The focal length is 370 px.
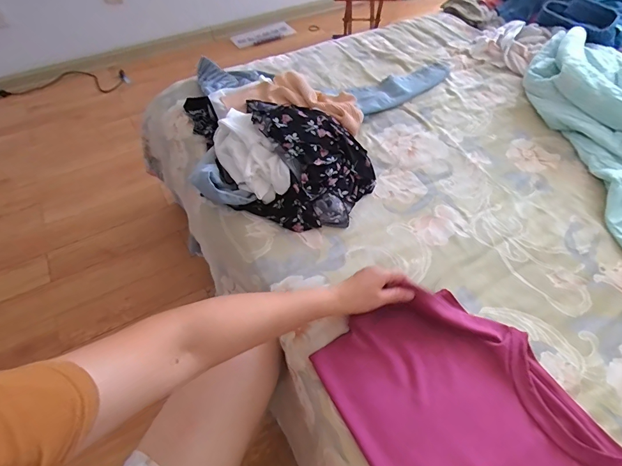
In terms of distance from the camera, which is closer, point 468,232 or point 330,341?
point 330,341

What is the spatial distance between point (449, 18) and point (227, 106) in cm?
85.4

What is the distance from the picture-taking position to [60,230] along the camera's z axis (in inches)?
53.61

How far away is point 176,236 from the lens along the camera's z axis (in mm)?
1285

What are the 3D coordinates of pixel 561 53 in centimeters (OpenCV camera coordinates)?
(62.6, -45.0, 92.7)

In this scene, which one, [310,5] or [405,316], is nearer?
[405,316]

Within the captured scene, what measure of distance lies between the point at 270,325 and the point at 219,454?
0.229m

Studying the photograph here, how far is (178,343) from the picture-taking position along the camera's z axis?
1.236 feet

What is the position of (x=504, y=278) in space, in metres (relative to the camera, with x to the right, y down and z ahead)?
(0.329, 0.078, 0.628)

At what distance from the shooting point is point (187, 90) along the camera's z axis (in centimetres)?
102.3

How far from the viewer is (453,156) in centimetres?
82.5

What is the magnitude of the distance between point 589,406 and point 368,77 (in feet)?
2.842

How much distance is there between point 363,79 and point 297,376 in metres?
0.799

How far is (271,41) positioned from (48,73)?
3.898 feet

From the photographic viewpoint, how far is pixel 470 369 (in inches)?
20.38

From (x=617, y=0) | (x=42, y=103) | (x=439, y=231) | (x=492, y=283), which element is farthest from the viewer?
(x=42, y=103)

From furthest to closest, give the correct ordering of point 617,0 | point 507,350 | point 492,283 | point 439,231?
point 617,0 → point 439,231 → point 492,283 → point 507,350

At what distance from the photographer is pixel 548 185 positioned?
755mm

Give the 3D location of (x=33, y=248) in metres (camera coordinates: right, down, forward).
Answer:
(-0.906, 0.049, 1.208)

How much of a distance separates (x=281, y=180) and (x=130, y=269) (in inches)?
30.80

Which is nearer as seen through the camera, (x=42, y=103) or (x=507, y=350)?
(x=507, y=350)

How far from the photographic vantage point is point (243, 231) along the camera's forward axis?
2.305ft

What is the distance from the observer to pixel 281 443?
2.921ft
